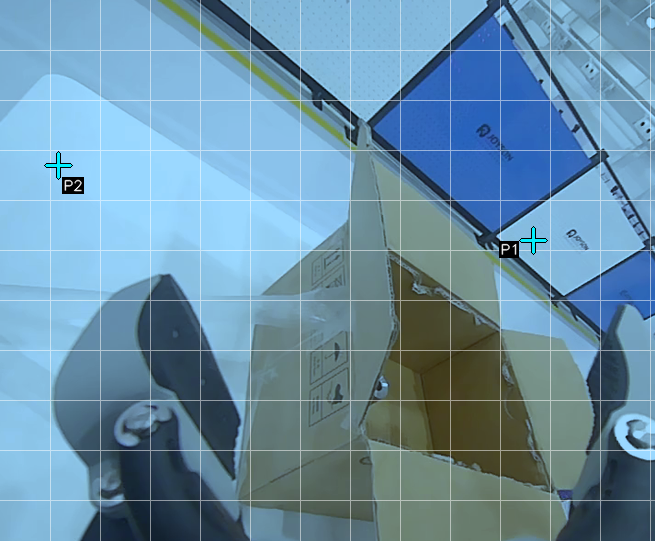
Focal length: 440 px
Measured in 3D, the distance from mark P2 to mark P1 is 3.72m.
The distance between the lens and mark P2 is 0.48m.
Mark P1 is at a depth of 3.58m.
